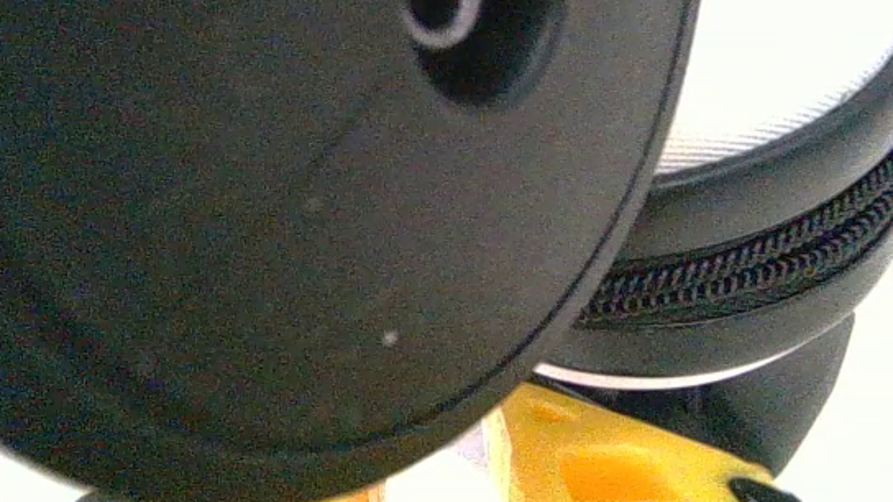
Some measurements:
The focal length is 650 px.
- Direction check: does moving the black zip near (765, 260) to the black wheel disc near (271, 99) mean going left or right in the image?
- Left.
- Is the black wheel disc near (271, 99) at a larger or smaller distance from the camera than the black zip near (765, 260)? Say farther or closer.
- Closer.
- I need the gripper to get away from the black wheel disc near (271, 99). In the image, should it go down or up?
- Down.
